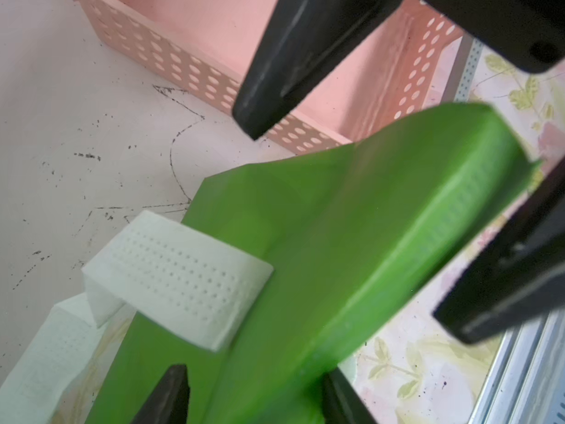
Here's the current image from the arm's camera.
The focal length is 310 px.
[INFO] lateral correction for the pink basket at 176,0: Left
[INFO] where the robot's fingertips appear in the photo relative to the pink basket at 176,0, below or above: Below
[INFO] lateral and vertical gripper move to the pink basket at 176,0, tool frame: 7 cm to the left and 12 cm up
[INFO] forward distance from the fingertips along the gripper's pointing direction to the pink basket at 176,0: 26 cm
